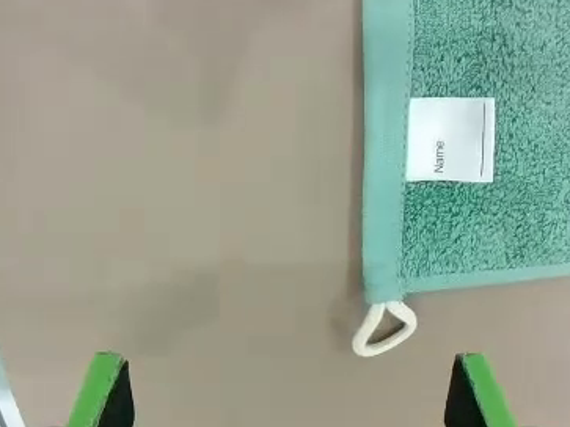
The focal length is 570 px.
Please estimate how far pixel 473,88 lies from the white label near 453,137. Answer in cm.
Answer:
2.0 centimetres.
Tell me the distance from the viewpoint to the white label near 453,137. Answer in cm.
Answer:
20.6 centimetres.
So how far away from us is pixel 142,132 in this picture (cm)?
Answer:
19.5 centimetres.
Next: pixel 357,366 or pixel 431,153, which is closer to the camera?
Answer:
Pixel 431,153.
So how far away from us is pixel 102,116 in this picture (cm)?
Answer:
19.1 centimetres.
